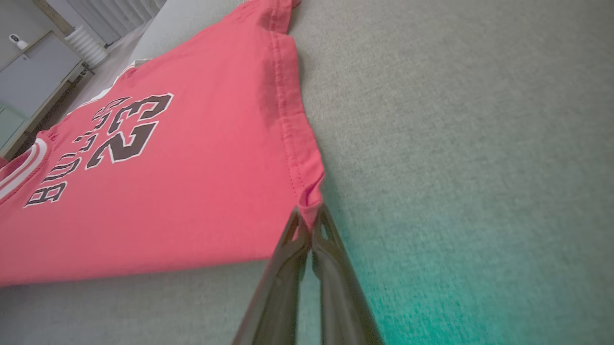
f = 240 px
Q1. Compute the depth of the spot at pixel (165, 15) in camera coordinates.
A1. About 63.6 cm

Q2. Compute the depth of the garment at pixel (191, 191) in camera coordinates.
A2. About 15.2 cm

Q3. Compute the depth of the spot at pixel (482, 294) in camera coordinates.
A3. About 8.5 cm

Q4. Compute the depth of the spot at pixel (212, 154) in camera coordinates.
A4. About 16.1 cm

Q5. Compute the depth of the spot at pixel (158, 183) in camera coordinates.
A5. About 16.8 cm

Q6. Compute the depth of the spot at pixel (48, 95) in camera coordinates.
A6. About 195.4 cm

